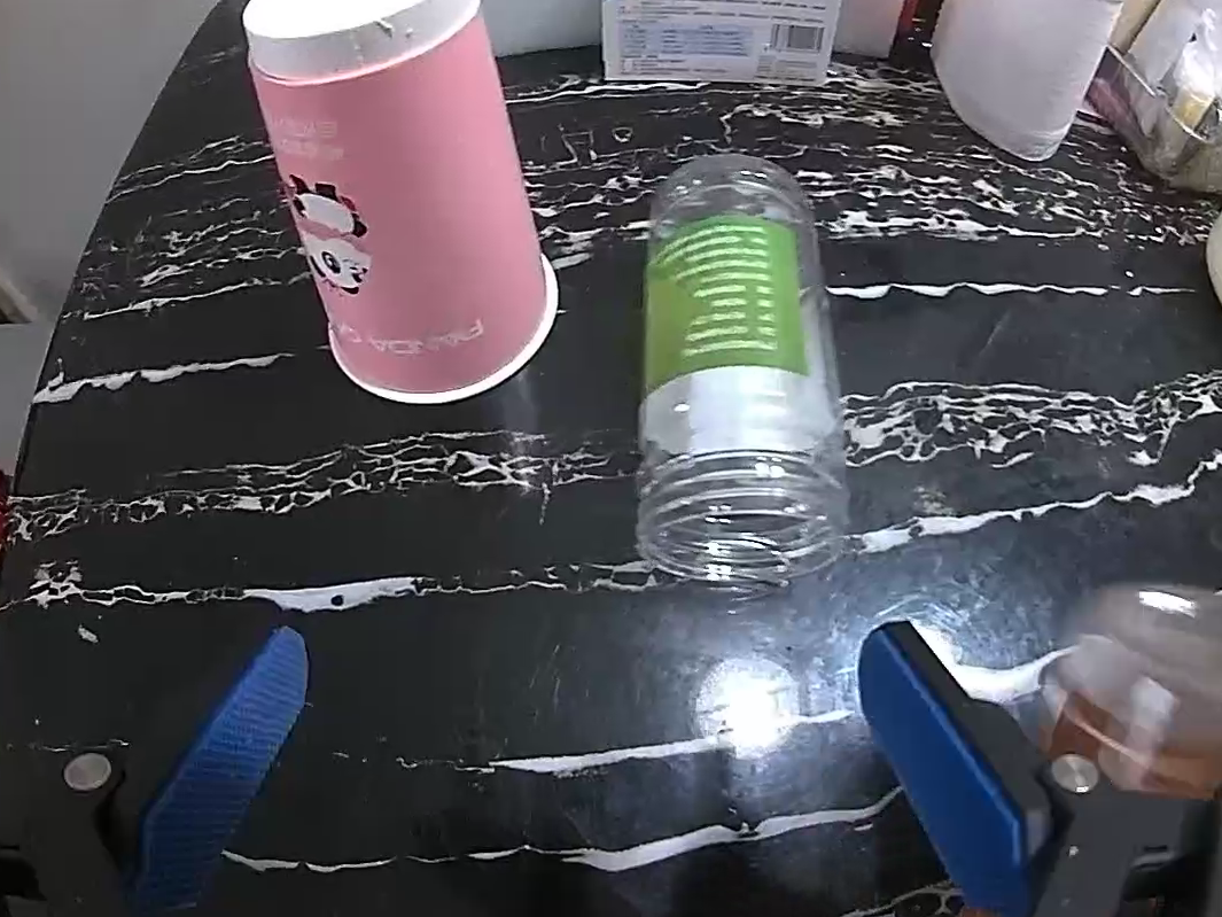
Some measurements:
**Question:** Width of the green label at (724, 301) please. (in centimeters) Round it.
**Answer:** 5 cm.

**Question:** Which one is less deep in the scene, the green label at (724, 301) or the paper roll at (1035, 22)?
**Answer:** The green label.

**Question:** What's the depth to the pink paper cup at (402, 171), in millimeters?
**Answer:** 172 mm.

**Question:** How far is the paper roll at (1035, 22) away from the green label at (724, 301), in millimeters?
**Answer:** 251 mm.

